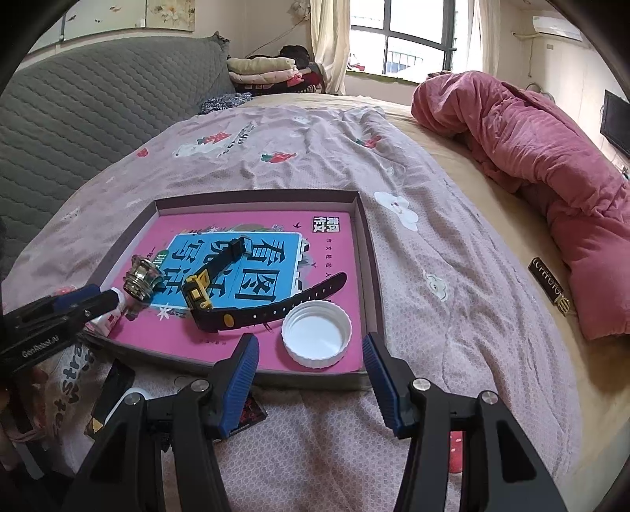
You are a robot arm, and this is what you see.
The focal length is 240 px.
### Depth of the white cap at (316, 334) from the viewer? Tell me briefly.
Around 6.9 in.

### Can you see whether the spot at pixel (457, 315) or the spot at pixel (281, 186) is farther from the camera? Tell me briefly.
That's the spot at pixel (281, 186).

### Range to the spot at pixel (376, 85)? Tell me briefly.
Somewhere near 79.5 in.

### Range to the spot at pixel (284, 307)? Tell me briefly.
7.2 in.

### I want to know how far the white cap at (316, 334) is from the spot at pixel (457, 315). Tell me briefly.
About 5.7 in, straight-line.

### Less than 20 in between the lens and the spot at pixel (153, 253)?
yes

### How far away does the spot at pixel (257, 391) sit from the point where this was shot? Tell me briefly.
Around 6.4 in.

